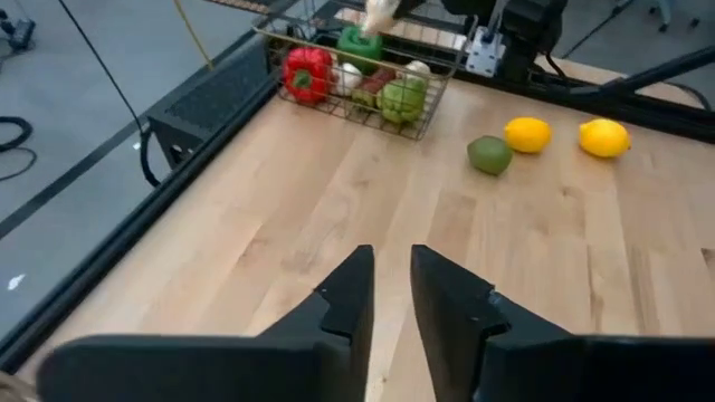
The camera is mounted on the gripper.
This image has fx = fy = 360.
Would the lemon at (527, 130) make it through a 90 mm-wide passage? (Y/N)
Y
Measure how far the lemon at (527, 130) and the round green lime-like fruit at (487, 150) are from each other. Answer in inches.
Straight-line distance, the lemon at (527, 130) to the round green lime-like fruit at (487, 150): 3.3 in.
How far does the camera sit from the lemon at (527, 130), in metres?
From where the picture was taken, the lemon at (527, 130) is about 0.524 m away.
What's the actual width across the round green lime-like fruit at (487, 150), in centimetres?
The real width of the round green lime-like fruit at (487, 150) is roughly 6.0 cm.
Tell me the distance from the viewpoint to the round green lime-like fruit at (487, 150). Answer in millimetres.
The distance between the lens and the round green lime-like fruit at (487, 150) is 492 mm.
